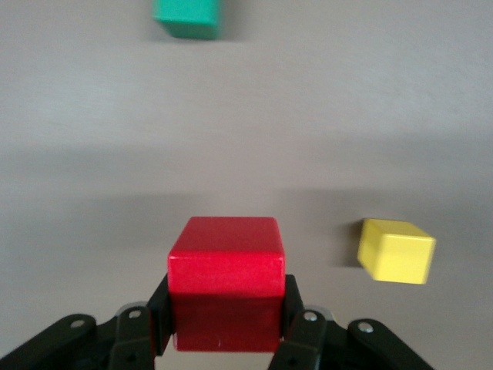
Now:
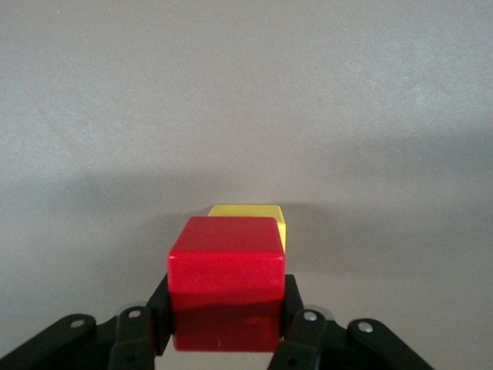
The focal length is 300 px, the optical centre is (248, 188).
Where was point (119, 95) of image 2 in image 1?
[317, 139]
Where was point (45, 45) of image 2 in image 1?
[270, 100]
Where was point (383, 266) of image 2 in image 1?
[474, 268]
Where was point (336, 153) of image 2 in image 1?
[457, 192]
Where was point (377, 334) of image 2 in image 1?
on the gripper
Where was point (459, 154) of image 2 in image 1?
out of view
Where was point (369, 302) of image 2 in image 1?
[460, 291]
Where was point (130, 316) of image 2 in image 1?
on the gripper
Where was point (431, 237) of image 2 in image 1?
out of view
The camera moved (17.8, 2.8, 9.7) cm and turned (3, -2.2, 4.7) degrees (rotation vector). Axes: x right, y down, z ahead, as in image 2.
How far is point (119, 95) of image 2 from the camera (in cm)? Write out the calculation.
In image 1: (317, 139)
Lens distortion: small
Corrected for the turn = (317, 139) rotated by (-3, 2.2, -4.7) degrees = (325, 149)
Shift in x = 325 − 119 = 206 px
Pixels from centre = 325 − 248 = 77 px
Depth = (focal length × move right − pixels from centre × move ahead) ÷ shift = (300 × 17.8 − 77 × 9.7) ÷ 206 = (5340 − 746.9) ÷ 206 = 4593.1 ÷ 206 = 22.3 cm
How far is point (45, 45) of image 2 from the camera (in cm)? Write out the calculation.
In image 1: (270, 100)
Lens distortion: small
Corrected for the turn = (270, 100) rotated by (-3, 2.2, -4.7) degrees = (275, 115)
Shift in x = 275 − 45 = 230 px
Pixels from centre = 275 − 248 = 27 px
Depth = (focal length × move right − pixels from centre × move ahead) ÷ shift = (300 × 17.8 − 27 × 9.7) ÷ 230 = (5340 − 261.9) ÷ 230 = 5078.1 ÷ 230 = 22.1 cm
